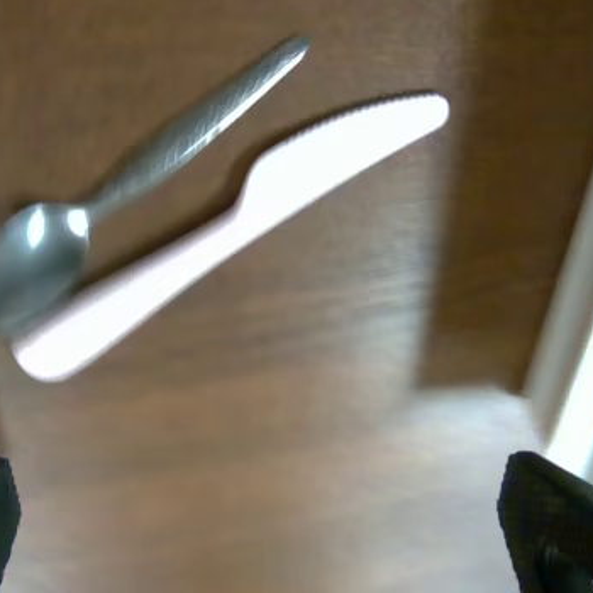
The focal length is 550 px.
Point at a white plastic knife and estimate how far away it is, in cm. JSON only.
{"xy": [331, 151], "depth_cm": 18.6}
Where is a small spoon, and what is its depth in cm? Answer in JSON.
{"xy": [29, 270], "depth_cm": 17.9}
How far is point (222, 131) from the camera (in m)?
0.177
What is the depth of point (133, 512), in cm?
24.5
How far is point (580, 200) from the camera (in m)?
0.219
